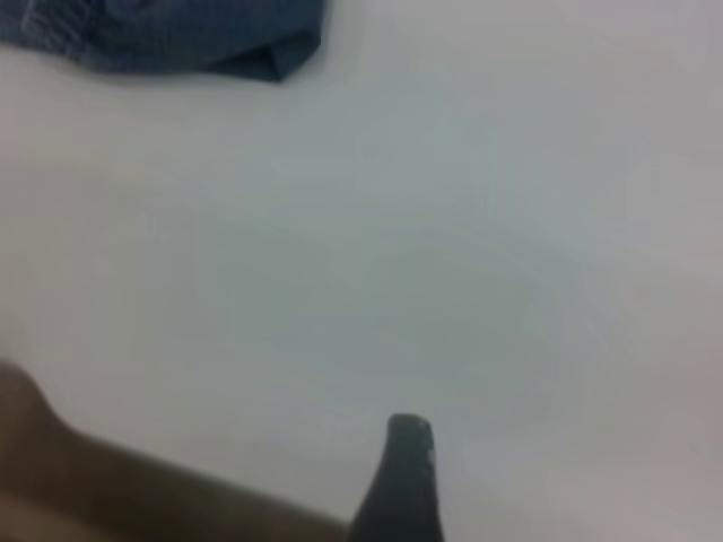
Input: Say the depth of the blue denim pants at (x=191, y=33).
a) 31 inches
b) 12 inches
c) 20 inches
Output: c
Input: How far is the pale counter at (x=453, y=226) from where the picture was taken?
a) 33 inches
b) 18 inches
Output: b
Input: Hey, which is nearer the camera, the spot at pixel (x=308, y=338) or the spot at pixel (x=521, y=28)?
a) the spot at pixel (x=308, y=338)
b) the spot at pixel (x=521, y=28)
Output: a
Input: What's the camera depth reading for the spot at pixel (x=503, y=134)?
a) 3 inches
b) 20 inches
c) 6 inches
d) 10 inches
Output: b
